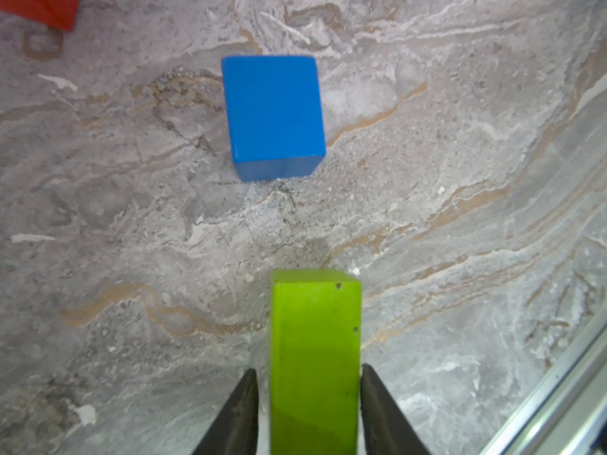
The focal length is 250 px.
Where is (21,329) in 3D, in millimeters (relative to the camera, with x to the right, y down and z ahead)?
(-104, 35, 95)

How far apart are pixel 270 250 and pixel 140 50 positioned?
0.295 ft

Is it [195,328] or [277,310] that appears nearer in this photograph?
[277,310]

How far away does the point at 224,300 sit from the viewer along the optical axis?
108 millimetres

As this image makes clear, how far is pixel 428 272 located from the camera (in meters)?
0.124

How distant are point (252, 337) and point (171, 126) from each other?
0.088 m

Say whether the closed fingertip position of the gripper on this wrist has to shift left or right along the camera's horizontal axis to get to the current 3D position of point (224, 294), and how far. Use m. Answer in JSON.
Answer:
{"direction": "left", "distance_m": 0.035}

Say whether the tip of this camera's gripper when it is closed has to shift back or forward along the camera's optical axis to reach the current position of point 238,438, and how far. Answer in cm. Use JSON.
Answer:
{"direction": "back", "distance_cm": 2.7}

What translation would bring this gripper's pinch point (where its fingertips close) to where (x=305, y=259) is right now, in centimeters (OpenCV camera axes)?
(-0.1, -3.9, 1.9)

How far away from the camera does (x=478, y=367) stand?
129 millimetres

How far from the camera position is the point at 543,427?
0.445 feet

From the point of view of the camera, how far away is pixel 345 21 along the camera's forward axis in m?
0.118

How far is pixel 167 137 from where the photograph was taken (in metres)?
0.104

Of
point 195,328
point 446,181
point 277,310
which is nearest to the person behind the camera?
point 277,310

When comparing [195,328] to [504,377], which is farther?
[504,377]

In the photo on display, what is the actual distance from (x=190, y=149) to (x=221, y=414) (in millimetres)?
89

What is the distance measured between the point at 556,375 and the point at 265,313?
16.5 cm

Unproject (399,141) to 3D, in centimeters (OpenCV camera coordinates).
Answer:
(4.6, -3.8, 12.2)

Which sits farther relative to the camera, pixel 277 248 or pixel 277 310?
pixel 277 248

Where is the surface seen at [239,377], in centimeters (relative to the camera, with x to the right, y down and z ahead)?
(-2.7, 6.0, 10.8)

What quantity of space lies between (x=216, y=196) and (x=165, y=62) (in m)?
0.053

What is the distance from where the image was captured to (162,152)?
10.4cm

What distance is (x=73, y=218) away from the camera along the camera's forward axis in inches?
3.88

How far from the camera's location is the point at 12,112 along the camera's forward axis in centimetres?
9.6

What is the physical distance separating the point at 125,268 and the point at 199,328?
0.037 metres

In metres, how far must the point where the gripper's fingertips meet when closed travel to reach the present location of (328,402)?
0.012

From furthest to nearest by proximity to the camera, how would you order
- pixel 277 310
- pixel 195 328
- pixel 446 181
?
pixel 446 181 → pixel 195 328 → pixel 277 310
